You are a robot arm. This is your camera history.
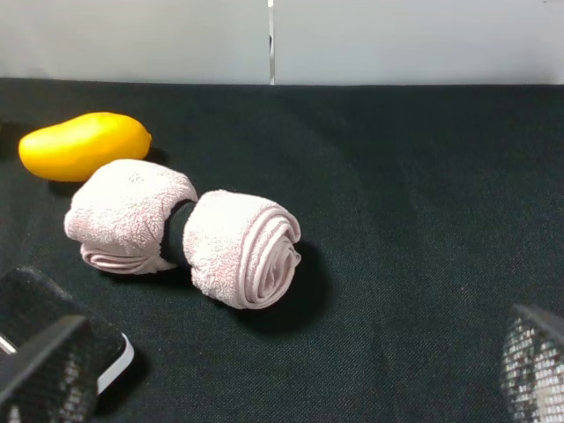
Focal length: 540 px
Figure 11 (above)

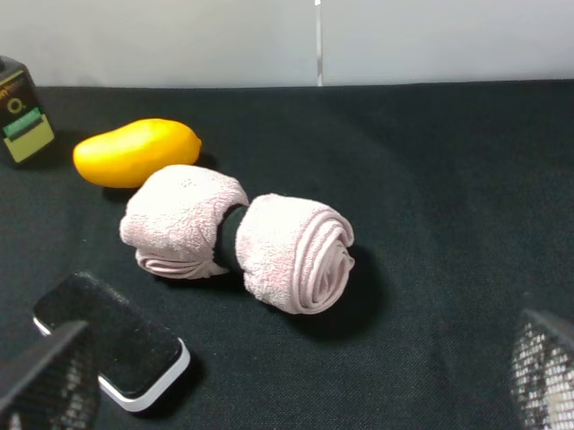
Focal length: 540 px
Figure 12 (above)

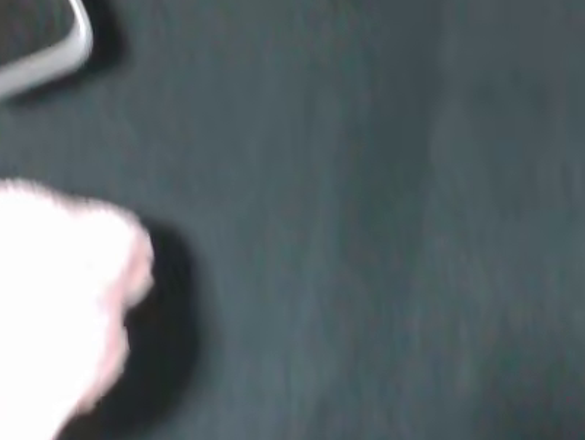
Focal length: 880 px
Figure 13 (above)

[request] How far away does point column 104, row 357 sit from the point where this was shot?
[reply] 30.1 centimeters
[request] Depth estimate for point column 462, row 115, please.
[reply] 37.2 centimeters
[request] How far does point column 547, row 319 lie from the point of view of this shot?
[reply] 38.4 centimeters
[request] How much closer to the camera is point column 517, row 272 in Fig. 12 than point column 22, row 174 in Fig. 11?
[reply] 8.5 centimeters
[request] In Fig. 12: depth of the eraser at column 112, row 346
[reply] 39.6 centimeters
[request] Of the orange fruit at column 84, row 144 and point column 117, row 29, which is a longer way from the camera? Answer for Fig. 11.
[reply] point column 117, row 29
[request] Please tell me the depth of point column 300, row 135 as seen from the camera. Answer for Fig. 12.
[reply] 59.4 centimeters
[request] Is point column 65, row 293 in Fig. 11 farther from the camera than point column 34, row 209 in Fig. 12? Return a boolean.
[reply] false
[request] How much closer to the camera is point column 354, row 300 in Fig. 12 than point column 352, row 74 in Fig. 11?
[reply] 23.1 centimeters
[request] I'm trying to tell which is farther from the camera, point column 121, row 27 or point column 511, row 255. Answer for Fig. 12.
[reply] point column 121, row 27
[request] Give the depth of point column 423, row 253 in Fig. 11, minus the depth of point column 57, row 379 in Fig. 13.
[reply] 19.6 centimeters
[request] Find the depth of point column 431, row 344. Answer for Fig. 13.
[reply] 37.8 centimeters
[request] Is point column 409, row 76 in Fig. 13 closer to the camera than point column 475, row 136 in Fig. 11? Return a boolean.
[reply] true
